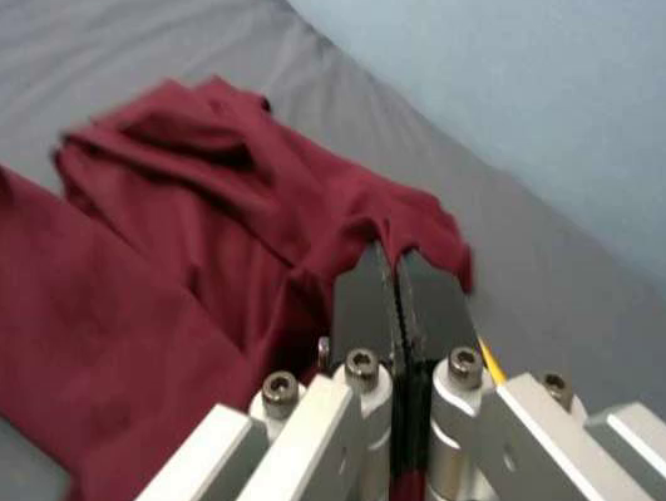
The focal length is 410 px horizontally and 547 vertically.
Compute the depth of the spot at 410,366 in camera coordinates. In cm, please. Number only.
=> 9.2
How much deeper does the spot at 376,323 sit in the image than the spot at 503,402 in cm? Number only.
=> 2.9
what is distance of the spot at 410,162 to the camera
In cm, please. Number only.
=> 53.9
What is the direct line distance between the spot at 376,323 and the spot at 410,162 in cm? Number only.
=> 45.8
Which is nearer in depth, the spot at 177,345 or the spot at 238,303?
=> spot at 177,345
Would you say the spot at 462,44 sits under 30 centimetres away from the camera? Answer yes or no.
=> No
